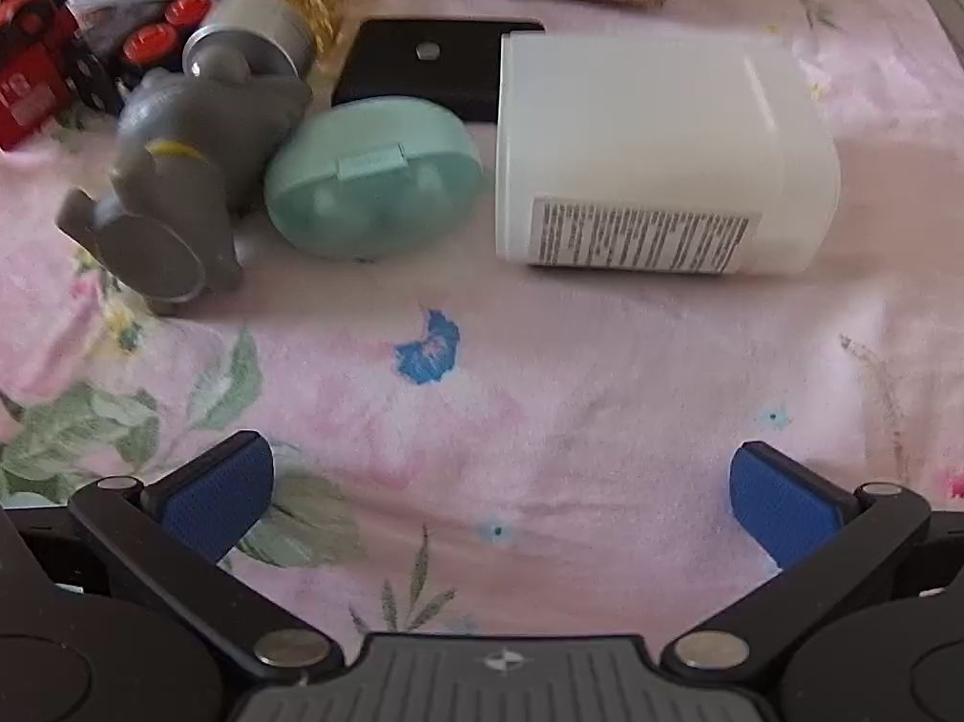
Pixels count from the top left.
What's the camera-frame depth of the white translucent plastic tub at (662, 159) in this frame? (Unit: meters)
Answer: about 0.160 meters
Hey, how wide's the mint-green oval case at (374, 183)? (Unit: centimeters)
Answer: about 5.8 centimeters
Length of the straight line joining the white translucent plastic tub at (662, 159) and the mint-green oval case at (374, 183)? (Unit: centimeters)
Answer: about 7.2 centimeters
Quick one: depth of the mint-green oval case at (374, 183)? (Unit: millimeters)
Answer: about 177 millimeters
